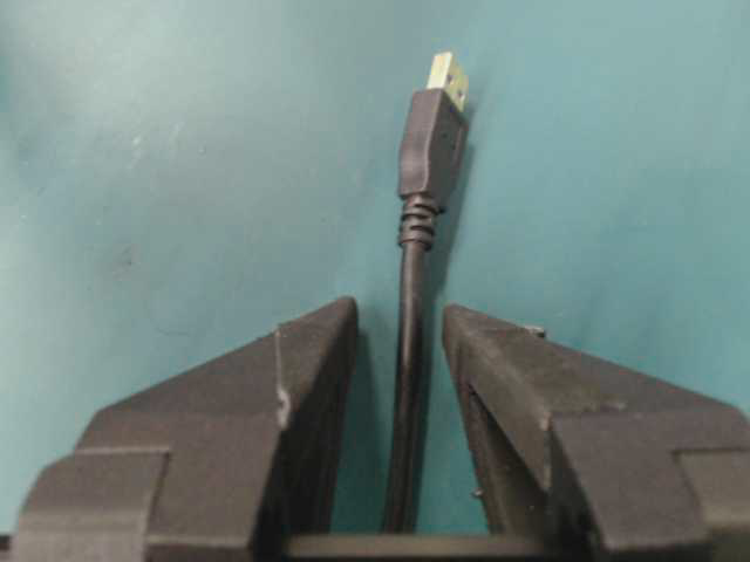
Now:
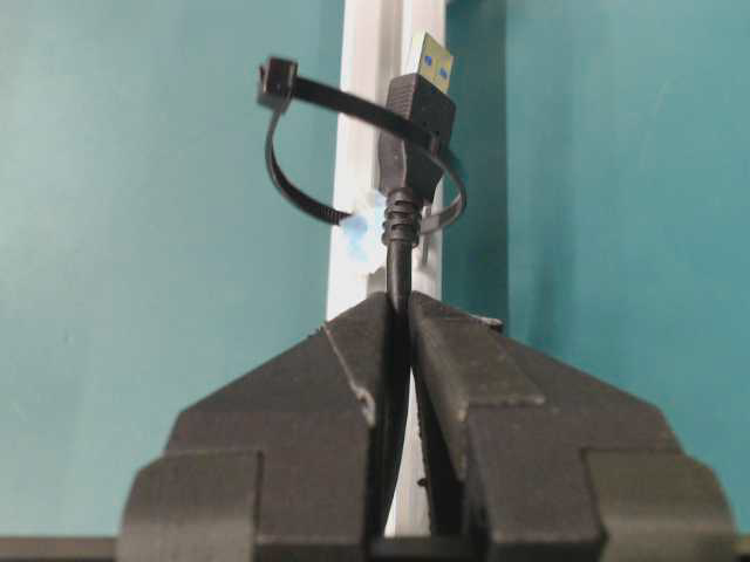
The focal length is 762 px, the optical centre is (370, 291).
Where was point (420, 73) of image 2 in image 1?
moved
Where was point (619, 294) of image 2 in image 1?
out of view
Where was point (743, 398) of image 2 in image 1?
out of view
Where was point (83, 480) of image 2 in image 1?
out of view
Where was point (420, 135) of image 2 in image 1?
moved
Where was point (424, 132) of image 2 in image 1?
moved
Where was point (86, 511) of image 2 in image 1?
out of view
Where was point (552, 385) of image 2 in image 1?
on the gripper
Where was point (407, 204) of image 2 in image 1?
moved
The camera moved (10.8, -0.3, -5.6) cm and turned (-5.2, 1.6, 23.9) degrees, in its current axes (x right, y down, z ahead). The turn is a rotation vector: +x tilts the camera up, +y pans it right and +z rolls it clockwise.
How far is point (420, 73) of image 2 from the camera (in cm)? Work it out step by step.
In image 1: it moved, so can't triangulate
Estimated depth ≈ 16.7 cm
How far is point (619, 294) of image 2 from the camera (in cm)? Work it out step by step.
In image 1: out of view, so can't triangulate
Estimated depth ≈ 21.8 cm
